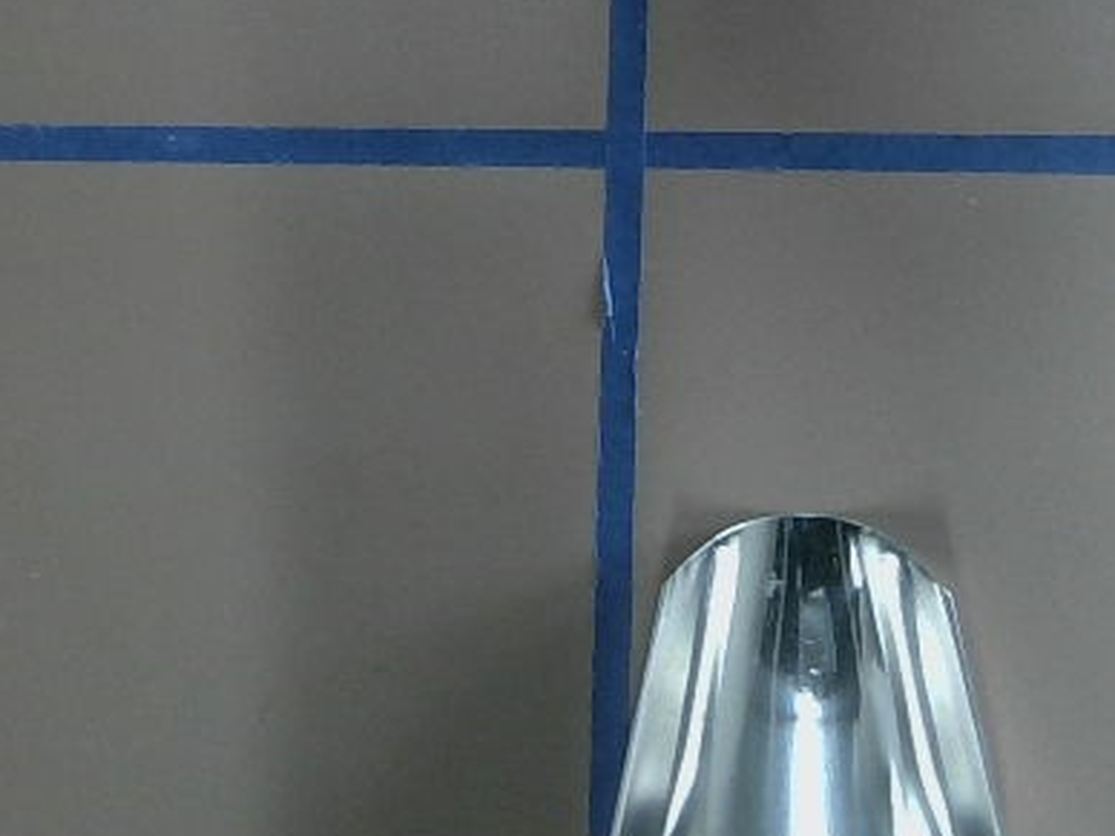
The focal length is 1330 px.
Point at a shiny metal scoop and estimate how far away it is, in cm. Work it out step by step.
Pixel: (808, 805)
Edges: (633, 732), (975, 732)
Size in the image = 975 - 633 = 342 px
True size ≈ 8.4 cm
Depth = focal length × true size / size in the image = 1330 × 8.4 / 342 = 32.7 cm
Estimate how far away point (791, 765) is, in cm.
32.2
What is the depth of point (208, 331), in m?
0.361
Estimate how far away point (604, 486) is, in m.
0.351
